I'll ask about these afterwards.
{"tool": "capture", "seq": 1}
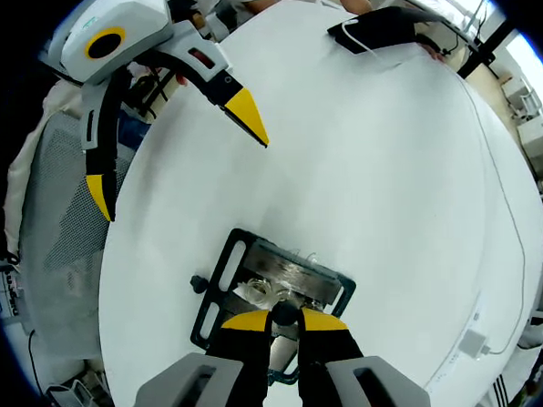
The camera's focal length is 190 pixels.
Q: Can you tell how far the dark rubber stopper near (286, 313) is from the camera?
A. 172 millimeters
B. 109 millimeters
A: B.
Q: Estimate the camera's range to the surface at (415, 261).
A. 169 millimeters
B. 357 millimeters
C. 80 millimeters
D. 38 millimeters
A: A.
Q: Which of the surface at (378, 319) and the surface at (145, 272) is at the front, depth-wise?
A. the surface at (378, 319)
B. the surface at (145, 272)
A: A.
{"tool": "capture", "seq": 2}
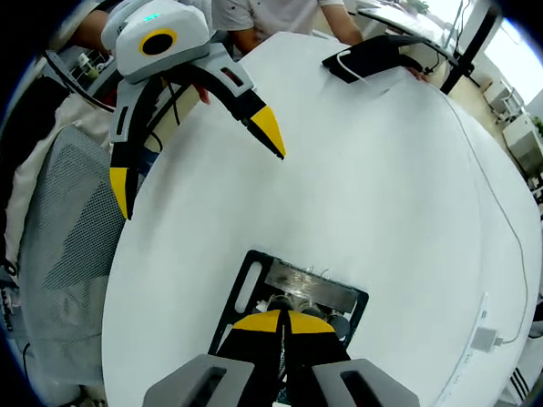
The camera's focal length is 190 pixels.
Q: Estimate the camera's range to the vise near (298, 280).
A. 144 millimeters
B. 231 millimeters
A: A.
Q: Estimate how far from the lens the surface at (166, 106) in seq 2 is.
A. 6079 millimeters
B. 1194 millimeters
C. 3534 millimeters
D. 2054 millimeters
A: B.
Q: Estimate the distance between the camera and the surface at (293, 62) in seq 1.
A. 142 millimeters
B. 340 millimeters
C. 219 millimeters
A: C.
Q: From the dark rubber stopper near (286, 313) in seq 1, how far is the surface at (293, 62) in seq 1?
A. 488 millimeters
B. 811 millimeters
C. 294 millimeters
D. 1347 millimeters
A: C.
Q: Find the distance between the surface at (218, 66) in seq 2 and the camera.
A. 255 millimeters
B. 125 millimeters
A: B.
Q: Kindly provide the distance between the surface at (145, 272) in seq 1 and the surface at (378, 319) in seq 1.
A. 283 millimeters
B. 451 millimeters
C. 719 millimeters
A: A.
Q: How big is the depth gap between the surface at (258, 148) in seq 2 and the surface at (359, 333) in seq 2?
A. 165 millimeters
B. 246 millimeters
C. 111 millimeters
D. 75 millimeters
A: D.
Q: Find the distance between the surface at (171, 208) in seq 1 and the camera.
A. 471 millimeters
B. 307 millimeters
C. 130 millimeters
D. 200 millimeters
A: D.
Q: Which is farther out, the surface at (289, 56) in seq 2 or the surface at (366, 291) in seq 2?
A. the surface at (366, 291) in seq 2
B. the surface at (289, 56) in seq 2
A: B.
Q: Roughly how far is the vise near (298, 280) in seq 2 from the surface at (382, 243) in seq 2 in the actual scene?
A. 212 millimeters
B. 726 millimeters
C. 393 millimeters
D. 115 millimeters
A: D.
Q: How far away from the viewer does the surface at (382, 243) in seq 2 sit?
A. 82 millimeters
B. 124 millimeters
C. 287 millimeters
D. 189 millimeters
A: D.
